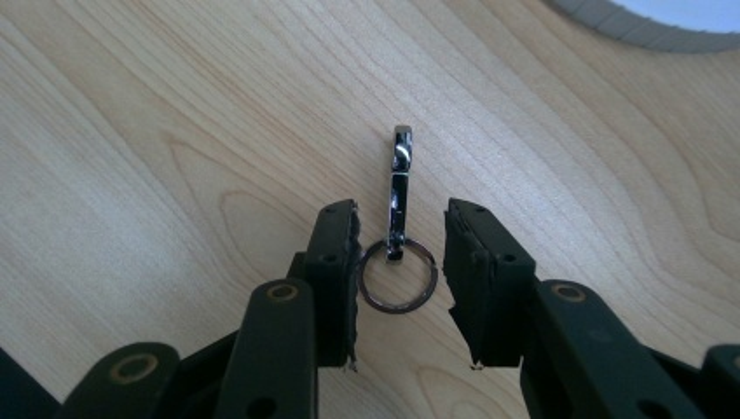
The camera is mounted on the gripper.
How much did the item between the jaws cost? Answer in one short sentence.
I can't tell its price from a photo.

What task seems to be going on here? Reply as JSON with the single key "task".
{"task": "picking up a keyring from a wooden surface with a gripper"}

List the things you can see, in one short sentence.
I can see a metal ring with a shiny clip, two black gripper jaws, a wood-grain surface and part of a round grey and white object.

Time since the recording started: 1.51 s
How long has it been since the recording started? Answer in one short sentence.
It has been 1.51 s since the recording started.

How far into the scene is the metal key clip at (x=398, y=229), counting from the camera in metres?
0.130

